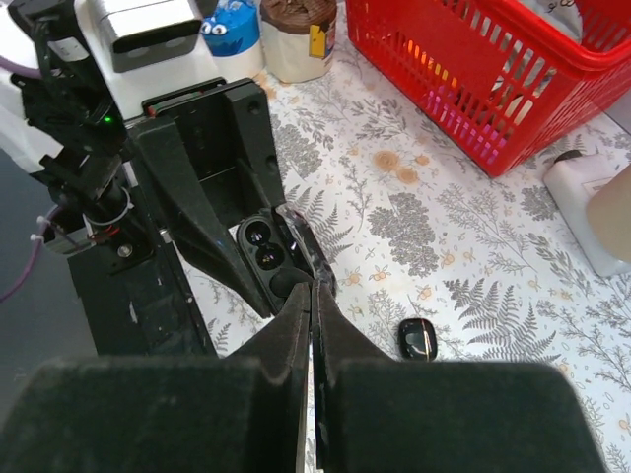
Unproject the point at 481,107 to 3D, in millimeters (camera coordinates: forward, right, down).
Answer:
(501, 216, -173)

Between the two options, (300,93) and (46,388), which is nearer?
(46,388)

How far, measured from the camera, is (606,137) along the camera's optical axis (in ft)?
1.986

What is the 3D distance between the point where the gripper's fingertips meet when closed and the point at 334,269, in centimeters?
36.9

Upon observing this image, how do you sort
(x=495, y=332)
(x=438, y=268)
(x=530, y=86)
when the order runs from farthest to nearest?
(x=438, y=268) > (x=495, y=332) > (x=530, y=86)

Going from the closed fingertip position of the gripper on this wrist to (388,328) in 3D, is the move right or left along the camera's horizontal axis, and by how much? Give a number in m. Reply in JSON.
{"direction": "right", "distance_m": 0.092}

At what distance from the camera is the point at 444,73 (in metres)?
0.536

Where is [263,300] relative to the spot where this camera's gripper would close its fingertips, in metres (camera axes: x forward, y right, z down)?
(0.072, -0.028, 0.015)

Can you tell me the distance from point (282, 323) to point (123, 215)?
51.0cm

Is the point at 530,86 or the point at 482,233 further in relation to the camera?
the point at 482,233

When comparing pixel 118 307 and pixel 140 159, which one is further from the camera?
pixel 118 307

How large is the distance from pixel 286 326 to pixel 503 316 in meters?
0.461

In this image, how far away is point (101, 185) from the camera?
46.4 cm

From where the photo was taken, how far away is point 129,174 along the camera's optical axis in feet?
1.891

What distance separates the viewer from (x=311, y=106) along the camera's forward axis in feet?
2.114

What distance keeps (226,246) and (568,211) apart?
0.508 m

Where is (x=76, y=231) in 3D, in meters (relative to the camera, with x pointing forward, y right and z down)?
(0.552, -0.344, -0.014)

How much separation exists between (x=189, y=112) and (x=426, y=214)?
0.412 metres

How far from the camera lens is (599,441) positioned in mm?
420

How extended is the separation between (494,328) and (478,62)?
325 millimetres

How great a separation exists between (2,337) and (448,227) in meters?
0.602

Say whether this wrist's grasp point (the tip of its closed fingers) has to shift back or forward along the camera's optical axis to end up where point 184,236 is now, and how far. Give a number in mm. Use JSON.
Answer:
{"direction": "forward", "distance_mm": 87}

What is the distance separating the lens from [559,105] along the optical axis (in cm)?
41.0

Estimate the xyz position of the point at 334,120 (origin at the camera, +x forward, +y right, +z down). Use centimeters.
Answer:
(63.0, 3.1, -19.6)

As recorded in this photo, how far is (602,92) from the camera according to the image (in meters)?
0.473

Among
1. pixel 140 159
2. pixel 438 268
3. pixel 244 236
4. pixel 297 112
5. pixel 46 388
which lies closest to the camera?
pixel 46 388

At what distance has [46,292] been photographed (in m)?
0.512
